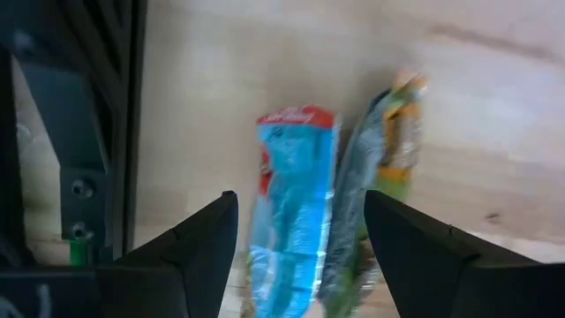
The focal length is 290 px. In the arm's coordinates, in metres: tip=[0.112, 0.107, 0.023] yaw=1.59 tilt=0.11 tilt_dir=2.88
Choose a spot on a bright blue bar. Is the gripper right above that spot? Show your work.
Bright blue bar: pixel (291, 203)
Spot straight below the gripper: (307, 202)
Error right in the image ≈ -0.006 m
Error up in the image ≈ -0.002 m
Image right, in the arm's axes = (cos(yaw), sin(yaw)) = (cos(1.59), sin(1.59)) = (-0.019, 1.000)
Image up, in the arm's axes = (-sin(yaw), cos(yaw)) = (-1.000, -0.019)
Move = error right · image right + error up · image up = -0.006 · (-0.019, 1.000) + (-0.002) · (-1.000, -0.019) = (0.002, -0.006) m
New position = tip + move = (0.112, 0.107) + (0.002, -0.006) = (0.114, 0.101) m
Length of the move = √(0.002² + (-0.006)²) = 0.006 m
Lined up (within 0.02 m)? 0.006 < 0.02, so yes
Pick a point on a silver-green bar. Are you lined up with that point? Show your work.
Silver-green bar: pixel (375, 177)
Spot straight below the gripper: (307, 202)
Error right in the image ≈ 0.030 m
Error up in the image ≈ 0.006 m
Image right, in the arm's axes = (cos(yaw), sin(yaw)) = (cos(1.59), sin(1.59)) = (-0.019, 1.000)
Image up, in the arm's axes = (-sin(yaw), cos(yaw)) = (-1.000, -0.019)
Move = error right · image right + error up · image up = 0.030 · (-0.019, 1.000) + 0.006 · (-1.000, -0.019) = (-0.007, 0.030) m
New position = tip + move = (0.112, 0.107) + (-0.007, 0.030) = (0.105, 0.137) m
Length of the move = √((-0.007)² + 0.030²) = 0.031 m
Lined up (within 0.02 m)? 0.031 ≥ 0.02, so no
